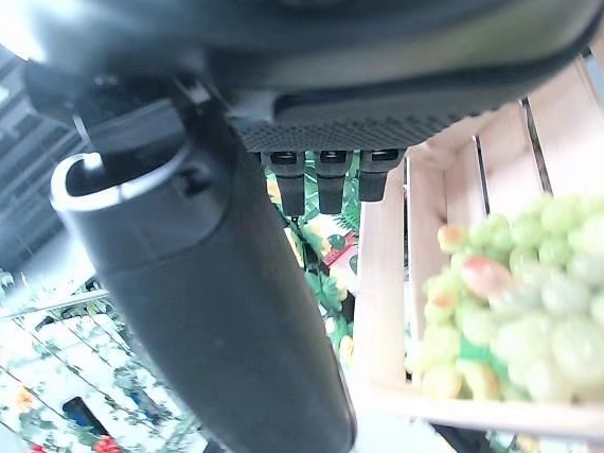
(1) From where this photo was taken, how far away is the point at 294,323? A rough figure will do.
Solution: 7 cm
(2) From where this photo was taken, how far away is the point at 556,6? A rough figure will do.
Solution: 4 cm
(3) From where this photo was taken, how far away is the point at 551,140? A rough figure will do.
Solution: 36 cm
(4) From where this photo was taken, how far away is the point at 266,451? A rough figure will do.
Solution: 8 cm
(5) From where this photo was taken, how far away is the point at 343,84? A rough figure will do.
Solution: 5 cm
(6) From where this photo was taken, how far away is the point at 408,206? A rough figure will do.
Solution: 46 cm
